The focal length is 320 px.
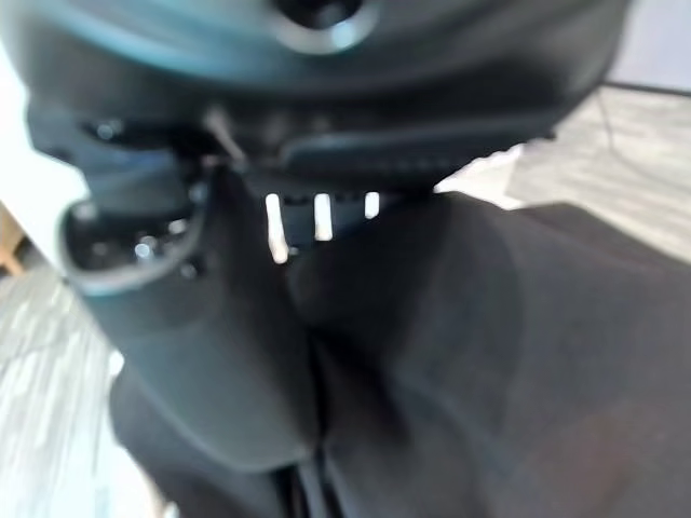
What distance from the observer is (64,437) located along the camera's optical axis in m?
0.795

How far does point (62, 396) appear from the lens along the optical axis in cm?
89.4

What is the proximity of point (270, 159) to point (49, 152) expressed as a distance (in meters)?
0.039

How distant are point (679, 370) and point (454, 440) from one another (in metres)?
0.053

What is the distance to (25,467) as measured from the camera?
75.3 cm

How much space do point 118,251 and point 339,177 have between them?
0.051 metres

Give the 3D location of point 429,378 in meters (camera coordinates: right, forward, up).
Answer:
(0.025, 0.095, -0.032)

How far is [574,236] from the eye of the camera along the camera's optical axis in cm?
9.8

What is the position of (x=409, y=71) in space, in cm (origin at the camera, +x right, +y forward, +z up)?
(0.9, 4.7, 2.9)

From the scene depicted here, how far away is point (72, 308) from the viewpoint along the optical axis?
3.941 feet

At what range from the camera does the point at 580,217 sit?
14.7 centimetres

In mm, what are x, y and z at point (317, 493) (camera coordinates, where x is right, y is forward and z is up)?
(-8, 99, -68)

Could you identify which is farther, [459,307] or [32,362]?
[32,362]

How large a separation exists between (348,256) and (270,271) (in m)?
0.047

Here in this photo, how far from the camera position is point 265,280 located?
0.247ft

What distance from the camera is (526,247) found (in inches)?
3.69

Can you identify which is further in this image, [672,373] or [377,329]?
[377,329]

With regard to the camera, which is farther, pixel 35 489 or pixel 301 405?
pixel 35 489

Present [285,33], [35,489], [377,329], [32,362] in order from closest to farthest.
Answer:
[285,33]
[377,329]
[35,489]
[32,362]

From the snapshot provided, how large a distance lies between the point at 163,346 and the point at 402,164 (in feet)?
0.211

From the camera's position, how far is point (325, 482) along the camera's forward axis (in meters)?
0.095

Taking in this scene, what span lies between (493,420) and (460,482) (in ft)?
0.054

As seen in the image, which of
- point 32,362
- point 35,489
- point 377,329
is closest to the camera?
point 377,329
